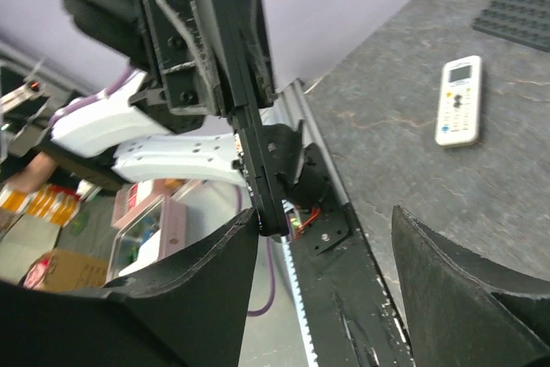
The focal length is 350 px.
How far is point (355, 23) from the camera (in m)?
0.692
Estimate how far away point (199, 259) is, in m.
0.089
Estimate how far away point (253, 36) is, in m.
0.159
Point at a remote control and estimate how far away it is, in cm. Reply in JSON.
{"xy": [461, 79], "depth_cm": 45.1}
